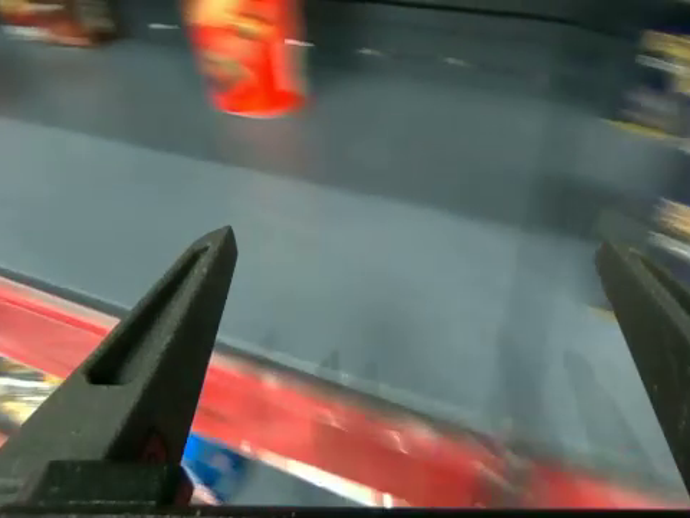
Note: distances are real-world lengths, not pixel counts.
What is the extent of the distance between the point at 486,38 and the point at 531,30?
0.04m

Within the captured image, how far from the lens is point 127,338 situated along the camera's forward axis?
0.286ft

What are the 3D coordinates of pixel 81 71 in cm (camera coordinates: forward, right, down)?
(46.6, -24.8, -17.8)

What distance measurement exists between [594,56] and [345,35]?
8.25 inches

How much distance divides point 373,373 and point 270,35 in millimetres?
260

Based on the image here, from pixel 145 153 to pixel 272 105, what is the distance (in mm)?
101

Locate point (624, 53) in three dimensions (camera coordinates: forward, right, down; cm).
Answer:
(32.3, 20.4, -15.0)

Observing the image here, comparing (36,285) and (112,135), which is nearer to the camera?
(36,285)

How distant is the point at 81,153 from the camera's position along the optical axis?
362 millimetres

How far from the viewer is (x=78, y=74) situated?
1.521 ft

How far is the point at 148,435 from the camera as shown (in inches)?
3.06

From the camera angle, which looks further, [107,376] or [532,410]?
[532,410]

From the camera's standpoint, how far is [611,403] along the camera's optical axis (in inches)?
7.47

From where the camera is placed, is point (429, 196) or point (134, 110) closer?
point (429, 196)

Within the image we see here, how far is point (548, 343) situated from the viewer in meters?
0.21

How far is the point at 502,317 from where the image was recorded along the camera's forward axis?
0.23 m

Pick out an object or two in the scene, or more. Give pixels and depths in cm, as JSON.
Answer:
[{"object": "matching red can", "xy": [247, 58], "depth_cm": 34.9}]

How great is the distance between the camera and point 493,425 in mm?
194
